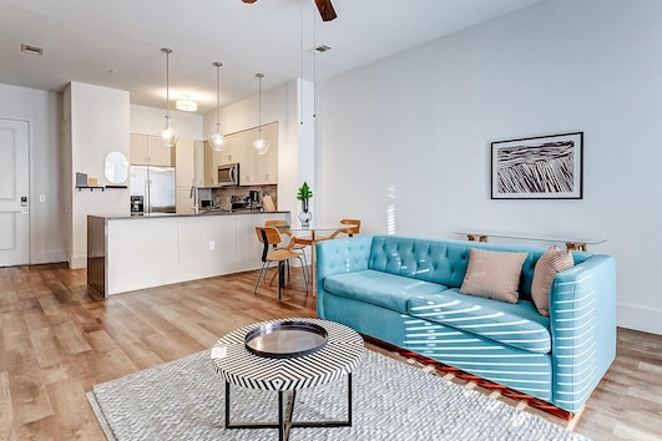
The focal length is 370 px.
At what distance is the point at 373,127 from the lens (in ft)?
17.4

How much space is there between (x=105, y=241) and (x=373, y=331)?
11.0 ft

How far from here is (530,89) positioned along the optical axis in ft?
12.2

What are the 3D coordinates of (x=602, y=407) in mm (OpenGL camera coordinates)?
(1496, -1031, -2030)

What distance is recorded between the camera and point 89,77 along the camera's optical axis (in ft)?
19.2

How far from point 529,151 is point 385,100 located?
210 cm

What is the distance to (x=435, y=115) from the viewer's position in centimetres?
453

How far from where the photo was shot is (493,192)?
159 inches

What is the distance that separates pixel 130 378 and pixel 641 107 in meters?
4.43

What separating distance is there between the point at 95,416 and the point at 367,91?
4.78 metres

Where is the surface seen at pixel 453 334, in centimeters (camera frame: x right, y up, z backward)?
(79, -73, -239)

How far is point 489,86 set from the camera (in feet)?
13.3

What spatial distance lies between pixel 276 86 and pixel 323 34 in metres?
2.21

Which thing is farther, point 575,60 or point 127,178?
point 127,178

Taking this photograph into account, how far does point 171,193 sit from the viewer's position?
26.1ft

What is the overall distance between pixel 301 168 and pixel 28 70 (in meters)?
4.21

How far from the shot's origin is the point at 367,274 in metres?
3.36

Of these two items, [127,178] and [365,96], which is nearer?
[365,96]

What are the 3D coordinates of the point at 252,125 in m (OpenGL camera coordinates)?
(-1.47, 1.80, -7.03)

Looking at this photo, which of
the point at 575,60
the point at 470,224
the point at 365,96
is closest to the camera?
the point at 575,60

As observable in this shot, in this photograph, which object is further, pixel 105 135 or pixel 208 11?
pixel 105 135

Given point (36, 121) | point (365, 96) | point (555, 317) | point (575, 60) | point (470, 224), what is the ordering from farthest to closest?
point (36, 121) → point (365, 96) → point (470, 224) → point (575, 60) → point (555, 317)

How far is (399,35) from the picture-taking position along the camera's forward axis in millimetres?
4384
